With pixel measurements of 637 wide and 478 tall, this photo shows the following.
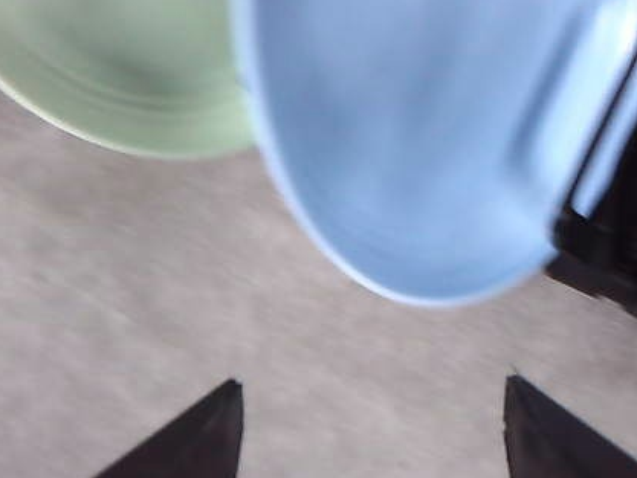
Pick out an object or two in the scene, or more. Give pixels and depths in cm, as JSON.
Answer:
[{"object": "blue plate", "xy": [434, 72], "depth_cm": 24.7}]

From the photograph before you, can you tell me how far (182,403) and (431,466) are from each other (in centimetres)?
11.8

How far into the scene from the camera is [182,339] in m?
0.333

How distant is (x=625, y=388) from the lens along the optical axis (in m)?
0.279

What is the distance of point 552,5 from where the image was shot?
25.9 centimetres

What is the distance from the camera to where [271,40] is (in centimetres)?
20.0

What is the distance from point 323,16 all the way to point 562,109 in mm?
108

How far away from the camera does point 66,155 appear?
37.0 cm

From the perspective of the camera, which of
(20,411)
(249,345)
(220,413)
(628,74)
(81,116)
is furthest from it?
(20,411)

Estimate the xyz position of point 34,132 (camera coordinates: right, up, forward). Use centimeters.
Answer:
(-15.0, 5.7, 37.9)

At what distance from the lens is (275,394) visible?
1.044 ft

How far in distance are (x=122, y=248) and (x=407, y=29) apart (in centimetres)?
18.8

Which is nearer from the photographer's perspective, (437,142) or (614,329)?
(437,142)

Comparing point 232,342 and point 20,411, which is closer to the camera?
point 232,342

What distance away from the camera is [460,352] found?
0.300 metres

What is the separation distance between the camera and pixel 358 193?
0.241m

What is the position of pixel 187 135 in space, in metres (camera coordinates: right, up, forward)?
(-0.055, 0.043, 0.293)

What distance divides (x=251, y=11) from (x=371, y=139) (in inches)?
2.75
